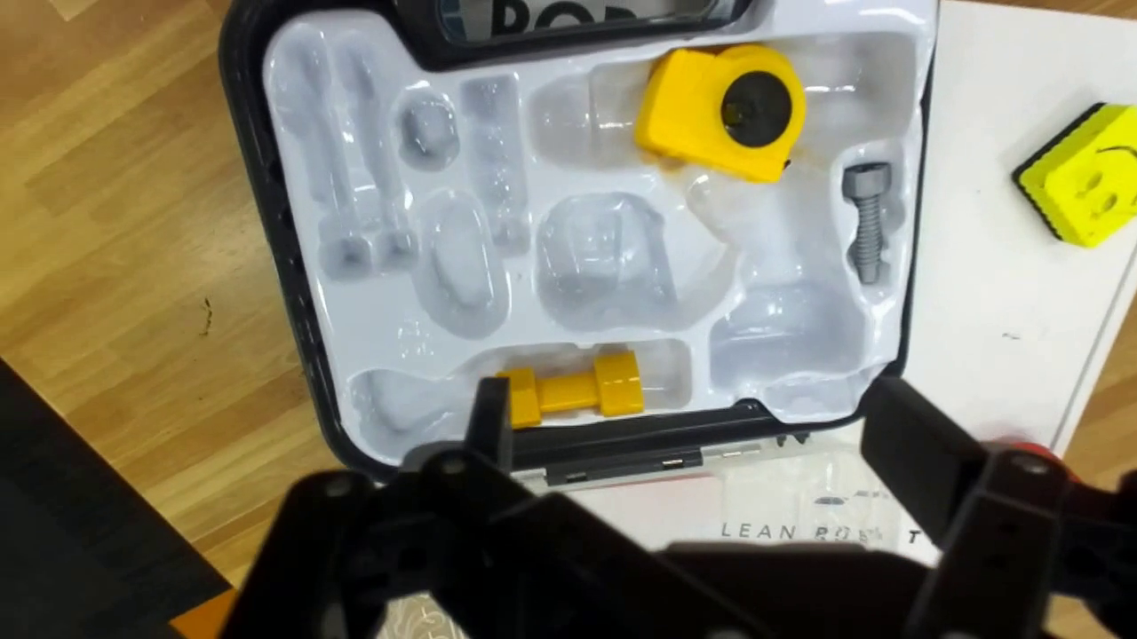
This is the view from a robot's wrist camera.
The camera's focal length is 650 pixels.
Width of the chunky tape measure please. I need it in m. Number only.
0.068
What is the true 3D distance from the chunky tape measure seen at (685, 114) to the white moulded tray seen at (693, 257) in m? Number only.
0.067
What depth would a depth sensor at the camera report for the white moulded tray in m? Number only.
0.306
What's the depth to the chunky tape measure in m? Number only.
0.271
